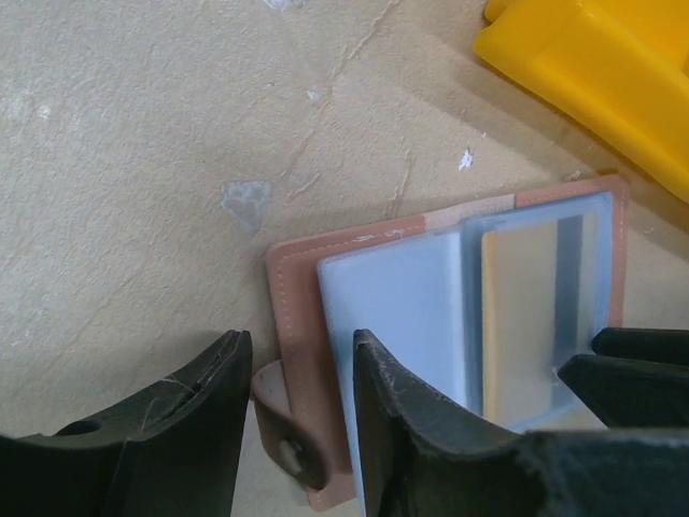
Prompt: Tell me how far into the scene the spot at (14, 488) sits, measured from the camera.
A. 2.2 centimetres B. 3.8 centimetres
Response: B. 3.8 centimetres

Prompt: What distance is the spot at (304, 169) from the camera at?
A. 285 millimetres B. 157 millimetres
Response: B. 157 millimetres

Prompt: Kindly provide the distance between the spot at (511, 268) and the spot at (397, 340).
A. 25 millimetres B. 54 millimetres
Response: B. 54 millimetres

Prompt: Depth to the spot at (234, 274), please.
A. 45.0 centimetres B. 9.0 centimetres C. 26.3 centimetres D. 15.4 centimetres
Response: D. 15.4 centimetres

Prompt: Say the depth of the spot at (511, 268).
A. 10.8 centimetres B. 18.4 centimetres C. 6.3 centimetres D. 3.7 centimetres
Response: B. 18.4 centimetres

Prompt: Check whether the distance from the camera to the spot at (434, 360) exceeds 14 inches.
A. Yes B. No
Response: B. No

